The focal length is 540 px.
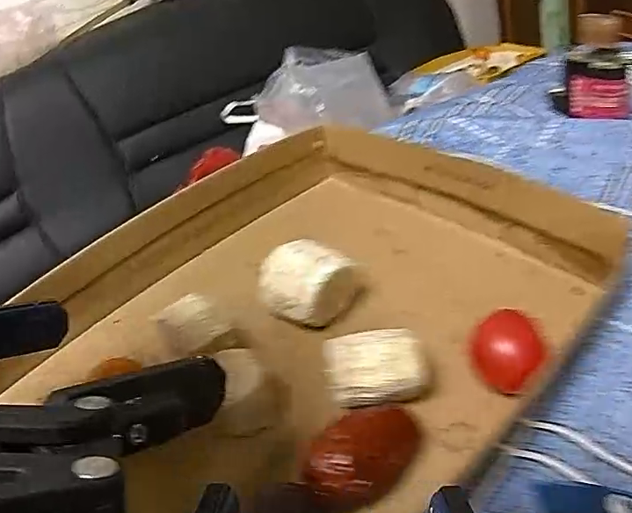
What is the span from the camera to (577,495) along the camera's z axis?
0.495 feet

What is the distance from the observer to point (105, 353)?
245 mm

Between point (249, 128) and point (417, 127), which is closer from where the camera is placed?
point (417, 127)

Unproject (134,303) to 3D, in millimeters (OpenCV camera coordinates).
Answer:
(-96, 23, 274)

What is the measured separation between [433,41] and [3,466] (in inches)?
51.99

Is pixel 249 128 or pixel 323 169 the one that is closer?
pixel 323 169

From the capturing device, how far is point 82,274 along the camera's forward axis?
0.26m

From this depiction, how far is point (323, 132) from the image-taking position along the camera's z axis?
1.096 feet

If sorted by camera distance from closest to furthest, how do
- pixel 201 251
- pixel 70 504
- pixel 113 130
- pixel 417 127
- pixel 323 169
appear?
1. pixel 70 504
2. pixel 201 251
3. pixel 323 169
4. pixel 417 127
5. pixel 113 130

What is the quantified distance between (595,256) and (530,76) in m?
0.31

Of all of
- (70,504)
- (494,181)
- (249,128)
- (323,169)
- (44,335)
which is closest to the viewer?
(70,504)

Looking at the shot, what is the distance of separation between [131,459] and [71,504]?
5.15 inches

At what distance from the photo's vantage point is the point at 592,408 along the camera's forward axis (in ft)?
0.58

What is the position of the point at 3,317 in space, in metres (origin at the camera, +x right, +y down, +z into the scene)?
(-0.109, 0.017, 0.165)

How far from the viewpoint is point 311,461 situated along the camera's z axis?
158 millimetres

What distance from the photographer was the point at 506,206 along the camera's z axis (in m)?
0.26

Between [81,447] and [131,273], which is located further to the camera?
[131,273]

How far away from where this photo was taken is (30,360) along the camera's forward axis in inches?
9.65

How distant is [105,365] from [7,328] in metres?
0.07

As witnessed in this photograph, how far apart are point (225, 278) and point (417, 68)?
975 mm

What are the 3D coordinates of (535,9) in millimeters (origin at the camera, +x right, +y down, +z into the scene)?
(604, -730, 1335)

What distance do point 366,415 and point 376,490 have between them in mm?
24

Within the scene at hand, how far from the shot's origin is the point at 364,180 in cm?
32.9
